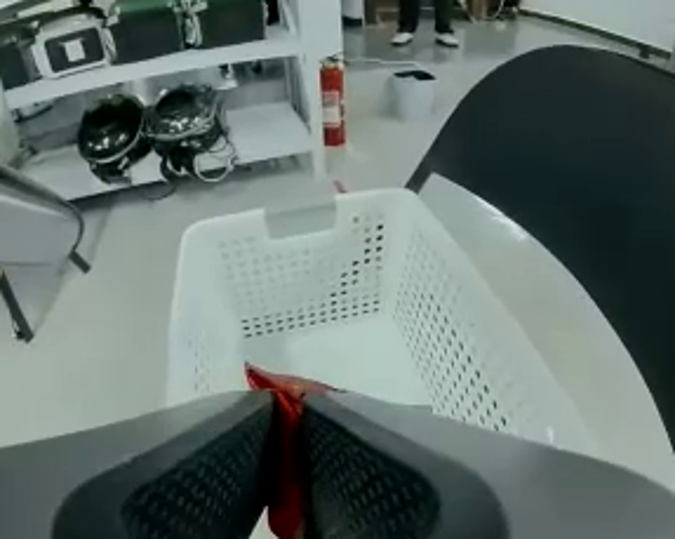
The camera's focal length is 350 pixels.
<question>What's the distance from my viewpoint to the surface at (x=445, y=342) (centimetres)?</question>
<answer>36.7 centimetres</answer>
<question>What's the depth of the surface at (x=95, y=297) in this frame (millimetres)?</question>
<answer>1071 millimetres</answer>
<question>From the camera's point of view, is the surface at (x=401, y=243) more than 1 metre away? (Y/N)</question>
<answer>N</answer>
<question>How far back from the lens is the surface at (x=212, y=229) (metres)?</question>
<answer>0.361 metres</answer>
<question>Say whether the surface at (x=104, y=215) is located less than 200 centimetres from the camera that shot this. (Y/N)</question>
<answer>Y</answer>
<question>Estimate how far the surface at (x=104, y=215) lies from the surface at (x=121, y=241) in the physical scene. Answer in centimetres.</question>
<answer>24.4 centimetres</answer>
